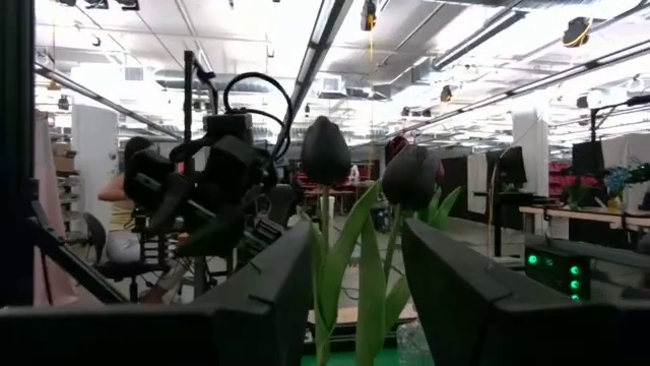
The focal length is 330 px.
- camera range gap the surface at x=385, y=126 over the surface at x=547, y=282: 254 centimetres
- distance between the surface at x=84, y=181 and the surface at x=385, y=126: 444 centimetres
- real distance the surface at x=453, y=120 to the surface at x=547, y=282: 306 centimetres
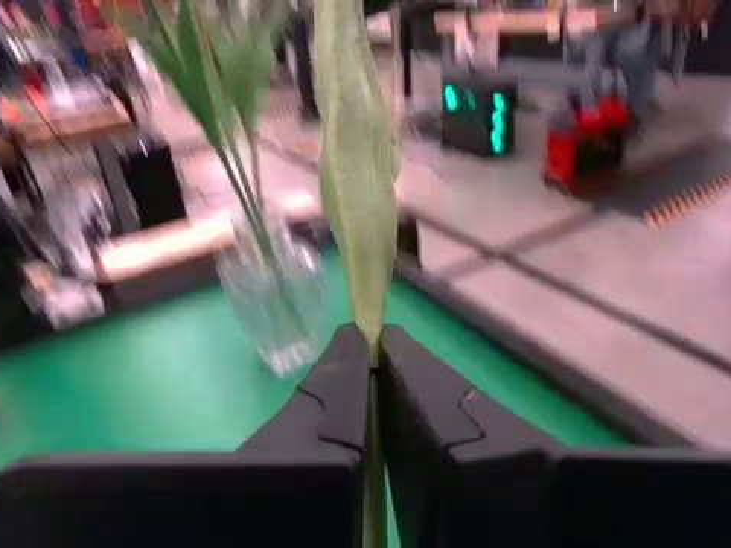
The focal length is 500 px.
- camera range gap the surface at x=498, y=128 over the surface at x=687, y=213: 73 centimetres
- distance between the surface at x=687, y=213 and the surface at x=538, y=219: 69 centimetres
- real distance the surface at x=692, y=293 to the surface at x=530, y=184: 125 centimetres
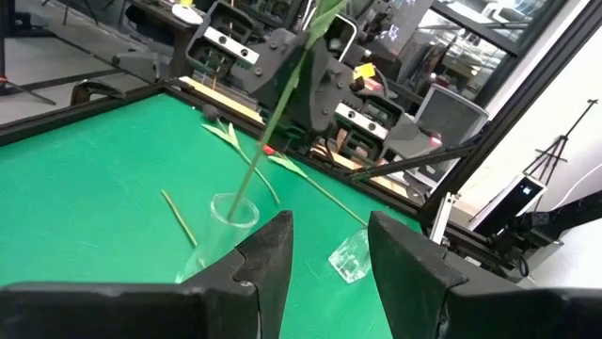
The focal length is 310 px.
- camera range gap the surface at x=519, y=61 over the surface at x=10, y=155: 274 centimetres
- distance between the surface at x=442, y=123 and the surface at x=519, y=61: 176 centimetres
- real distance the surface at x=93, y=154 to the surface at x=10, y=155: 9 centimetres
